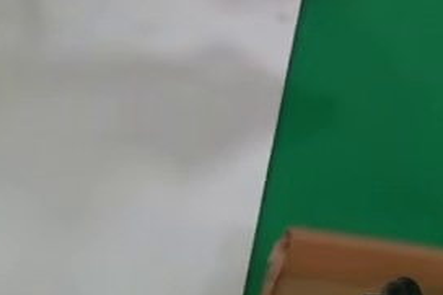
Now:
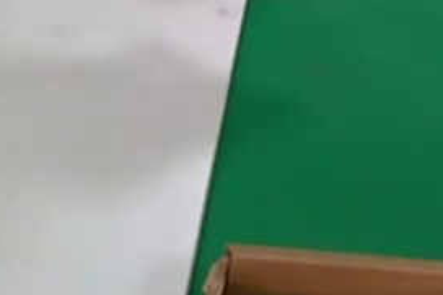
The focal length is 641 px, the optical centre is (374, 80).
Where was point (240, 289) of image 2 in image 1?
[294, 261]
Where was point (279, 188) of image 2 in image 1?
[322, 178]
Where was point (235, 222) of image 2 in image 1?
[286, 204]
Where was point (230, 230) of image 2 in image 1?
[282, 211]
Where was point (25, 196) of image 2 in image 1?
[120, 172]
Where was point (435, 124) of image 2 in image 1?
out of view
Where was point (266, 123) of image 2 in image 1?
[313, 120]
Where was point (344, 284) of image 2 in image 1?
[374, 264]
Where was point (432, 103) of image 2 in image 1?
out of view
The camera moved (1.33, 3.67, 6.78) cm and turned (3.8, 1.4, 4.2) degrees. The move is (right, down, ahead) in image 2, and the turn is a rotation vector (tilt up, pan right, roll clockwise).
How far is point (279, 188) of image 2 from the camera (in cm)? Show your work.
In image 1: (322, 178)
Lens distortion: small
Without the rotation = (322, 178) rotated by (-3.8, -1.4, -4.2) degrees = (314, 226)
Disparity in y = 226 - 188 = 38 px
Pixels from centre = 226 - 80 = 146 px
Depth = (focal length * move down - pixels from centre * move ahead) / disparity = (641 * 3.67 - 146 * 6.78) / 38 = (2352.47 - 989.88) / 38 = 1362.59 / 38 = 35.9 cm
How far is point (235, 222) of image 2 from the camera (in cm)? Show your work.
In image 1: (286, 204)
Lens distortion: small
Without the rotation = (286, 204) rotated by (-3.8, -1.4, -4.2) degrees = (280, 256)
Disparity in x = 280 - 235 = 45 px
Pixels from centre = 280 - 374 = -94 px
Depth = (focal length * move right - pixels from centre * move ahead) / disparity = (641 * 1.33 - (-94) * 6.78) / 45 = (852.53 - (-637.32)) / 45 = 1489.85 / 45 = 33.1 cm
